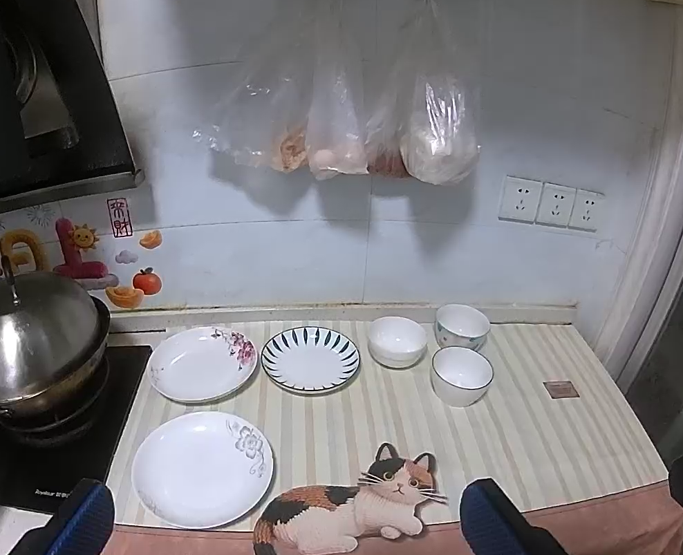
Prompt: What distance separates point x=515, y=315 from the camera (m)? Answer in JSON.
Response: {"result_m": 0.905}

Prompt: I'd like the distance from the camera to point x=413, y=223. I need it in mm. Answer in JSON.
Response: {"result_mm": 784}

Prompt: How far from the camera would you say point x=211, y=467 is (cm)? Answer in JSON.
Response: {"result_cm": 54.0}

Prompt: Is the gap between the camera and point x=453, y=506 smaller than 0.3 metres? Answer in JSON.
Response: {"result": false}

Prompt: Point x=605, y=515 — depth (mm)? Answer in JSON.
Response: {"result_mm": 484}

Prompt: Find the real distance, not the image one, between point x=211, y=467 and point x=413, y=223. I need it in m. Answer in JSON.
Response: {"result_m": 0.549}

